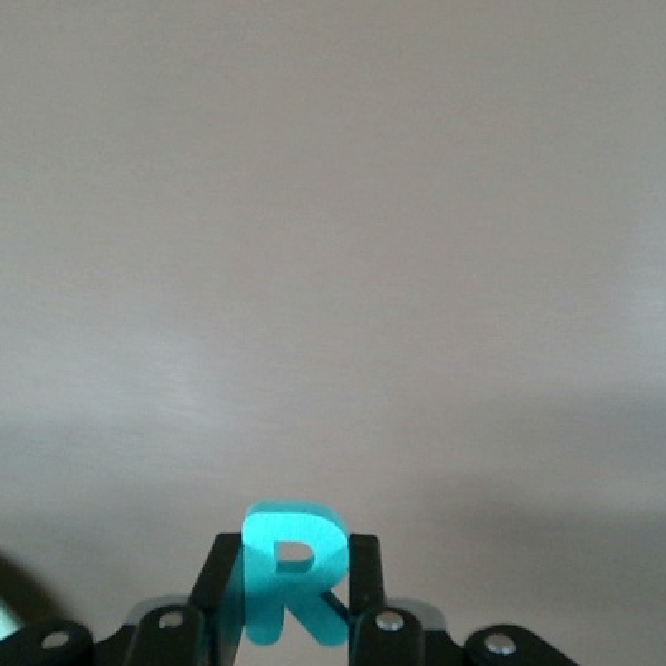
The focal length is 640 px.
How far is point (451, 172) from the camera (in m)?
0.29
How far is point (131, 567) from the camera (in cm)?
29.2
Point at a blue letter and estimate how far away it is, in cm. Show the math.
Position in the image: (294, 585)
Endpoints: (294, 503), (294, 615)
Apparent span = 615 − 503 = 112 px
Actual span ≈ 2.5 cm
Distance = focal length × actual span ÷ apparent span = 640 × 2.5 ÷ 112 = 14.3 cm
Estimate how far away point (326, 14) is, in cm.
30.7
